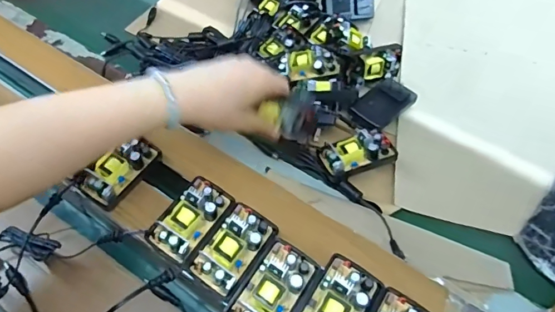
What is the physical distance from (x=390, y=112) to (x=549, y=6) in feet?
1.251

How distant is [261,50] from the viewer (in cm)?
56.7

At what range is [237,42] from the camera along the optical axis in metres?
0.552

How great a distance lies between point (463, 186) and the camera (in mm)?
520

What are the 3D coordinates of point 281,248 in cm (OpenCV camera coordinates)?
(0.1, 8.1, 37.9)

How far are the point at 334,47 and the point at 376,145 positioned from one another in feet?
0.441

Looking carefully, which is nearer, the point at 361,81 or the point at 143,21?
the point at 361,81

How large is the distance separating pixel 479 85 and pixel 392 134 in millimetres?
161

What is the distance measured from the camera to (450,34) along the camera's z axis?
0.640 m

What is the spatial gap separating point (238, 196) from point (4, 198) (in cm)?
22.0

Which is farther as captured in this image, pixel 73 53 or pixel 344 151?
pixel 73 53

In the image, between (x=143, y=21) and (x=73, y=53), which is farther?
(x=143, y=21)

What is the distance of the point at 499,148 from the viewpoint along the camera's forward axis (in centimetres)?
55.4

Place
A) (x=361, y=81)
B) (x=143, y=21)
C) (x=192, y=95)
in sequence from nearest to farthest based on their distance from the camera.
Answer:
(x=192, y=95)
(x=361, y=81)
(x=143, y=21)

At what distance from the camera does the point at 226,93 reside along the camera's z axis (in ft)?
1.212

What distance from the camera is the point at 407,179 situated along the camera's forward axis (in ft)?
1.696

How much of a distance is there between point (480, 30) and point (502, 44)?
0.037 metres

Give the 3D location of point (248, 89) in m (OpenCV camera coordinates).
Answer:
(-0.028, -0.063, 0.384)

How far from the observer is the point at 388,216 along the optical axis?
0.476 meters

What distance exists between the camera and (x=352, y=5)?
2.065 feet

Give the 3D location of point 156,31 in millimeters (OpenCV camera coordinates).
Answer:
(-195, -199, 633)

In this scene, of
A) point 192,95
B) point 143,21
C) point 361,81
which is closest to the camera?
point 192,95

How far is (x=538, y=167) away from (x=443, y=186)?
11.6 centimetres
